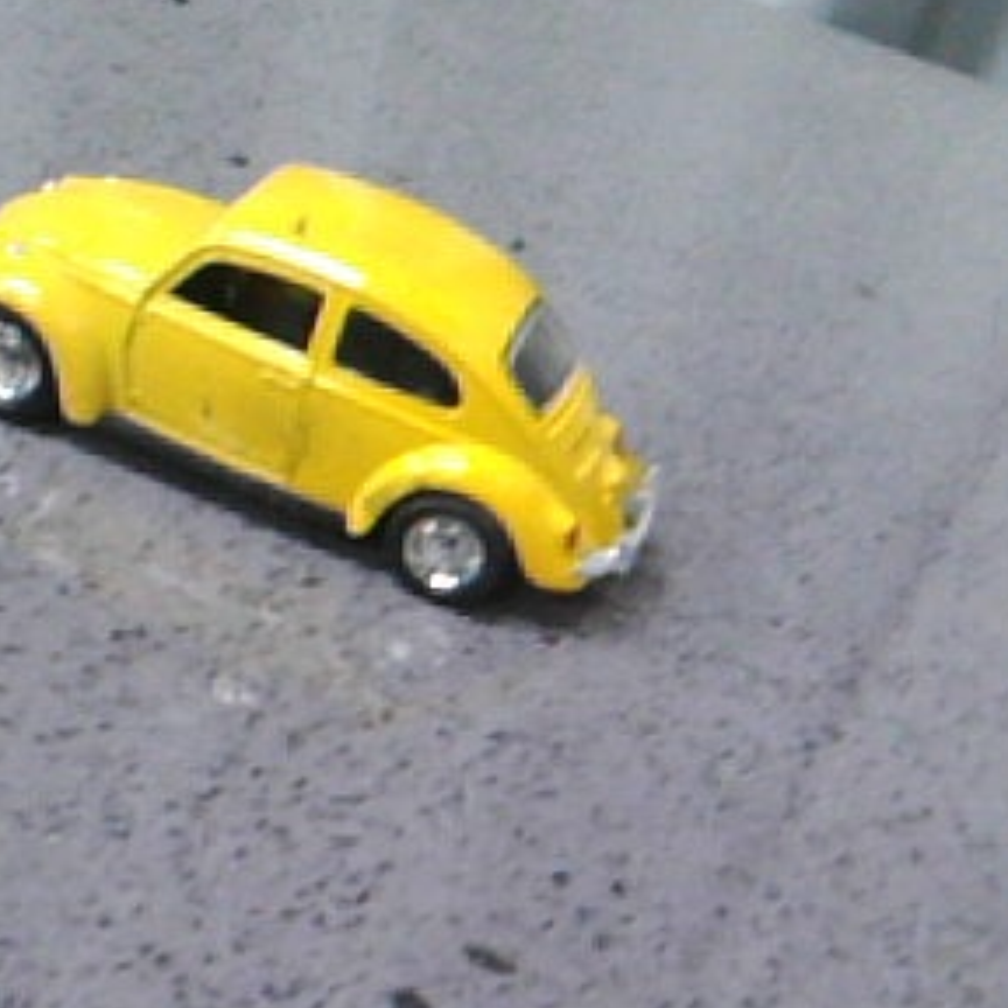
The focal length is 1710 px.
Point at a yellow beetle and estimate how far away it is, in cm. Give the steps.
Position in the image: (320, 330)
Edges: (257, 479), (380, 185)
Apparent span = sqrt((380 - 257)^2 + (479 - 185)^2) = 319 px
True span ≈ 4.7 cm
Depth = focal length * true span / apparent span = 1710 * 4.7 / 319 = 25.2 cm
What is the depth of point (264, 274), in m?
0.236
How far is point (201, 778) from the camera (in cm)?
20.5
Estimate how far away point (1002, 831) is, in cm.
24.7
